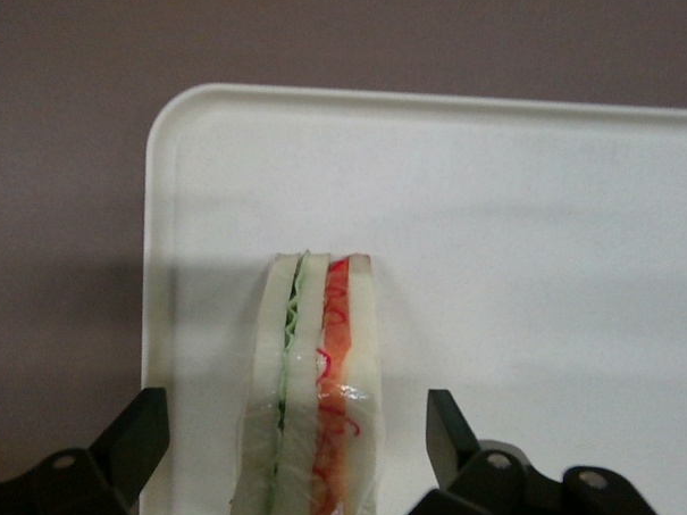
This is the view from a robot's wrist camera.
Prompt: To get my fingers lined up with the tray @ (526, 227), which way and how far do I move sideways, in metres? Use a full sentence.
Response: Taken left-right from the claw, the tray @ (526, 227) is located 0.112 metres right.

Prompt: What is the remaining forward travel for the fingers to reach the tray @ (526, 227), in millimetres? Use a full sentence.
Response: Only counting the approach direction, the tray @ (526, 227) is forward of the fingertip plane by 73 millimetres.

